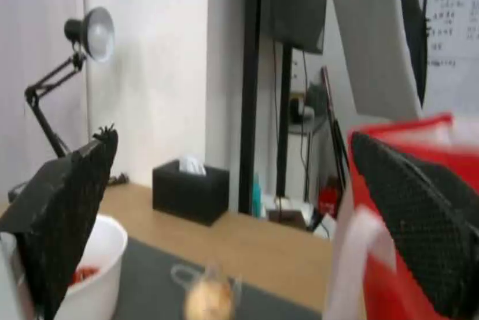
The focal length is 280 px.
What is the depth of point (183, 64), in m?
0.919
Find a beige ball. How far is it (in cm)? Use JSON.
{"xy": [209, 297], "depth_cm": 44.1}
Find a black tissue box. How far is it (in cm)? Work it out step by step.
Position in the image: (190, 191)
Endpoints: (152, 176), (228, 200)
Span in the image = √((228 − 152)² + (200 − 176)²) = 80 px
True span ≈ 23.5 cm
Distance from the camera = focal length × true span / span in the image = 280 × 23.5 / 80 = 82.2 cm
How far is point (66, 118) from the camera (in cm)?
109.7
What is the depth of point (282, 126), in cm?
147.3
